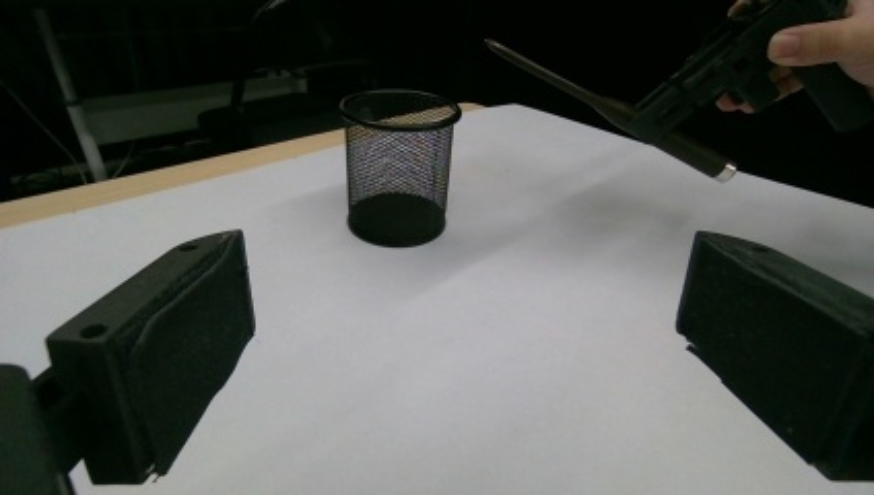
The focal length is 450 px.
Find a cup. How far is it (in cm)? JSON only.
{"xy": [398, 166], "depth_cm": 31.5}
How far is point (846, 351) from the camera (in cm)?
6.6
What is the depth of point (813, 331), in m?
0.071
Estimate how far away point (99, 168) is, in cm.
143.7
